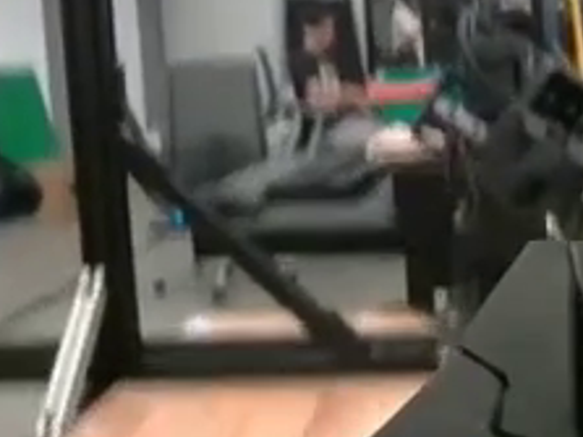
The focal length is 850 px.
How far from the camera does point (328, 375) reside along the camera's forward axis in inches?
32.00

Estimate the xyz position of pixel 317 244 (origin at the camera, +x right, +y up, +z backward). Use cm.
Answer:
(4.0, -3.5, -119.1)

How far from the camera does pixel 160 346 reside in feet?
2.902

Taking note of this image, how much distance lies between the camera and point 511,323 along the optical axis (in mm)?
79

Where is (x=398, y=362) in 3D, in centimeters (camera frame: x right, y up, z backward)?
(10.1, -13.2, -79.5)

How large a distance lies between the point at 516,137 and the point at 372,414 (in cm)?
27.0

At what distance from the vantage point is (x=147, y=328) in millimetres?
912

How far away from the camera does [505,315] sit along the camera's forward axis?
0.265 ft

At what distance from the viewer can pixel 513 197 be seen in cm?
62.6

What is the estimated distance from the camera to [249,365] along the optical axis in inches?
32.58

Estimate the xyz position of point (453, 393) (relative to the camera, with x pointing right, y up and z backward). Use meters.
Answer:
(0.013, -0.014, -0.067)

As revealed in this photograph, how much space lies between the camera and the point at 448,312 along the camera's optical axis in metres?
0.881

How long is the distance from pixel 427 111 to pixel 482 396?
0.571 metres

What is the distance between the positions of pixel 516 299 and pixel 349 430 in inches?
25.01

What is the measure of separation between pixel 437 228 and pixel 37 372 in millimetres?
529

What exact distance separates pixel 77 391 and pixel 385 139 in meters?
0.557

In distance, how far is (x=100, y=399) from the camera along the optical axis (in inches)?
32.28
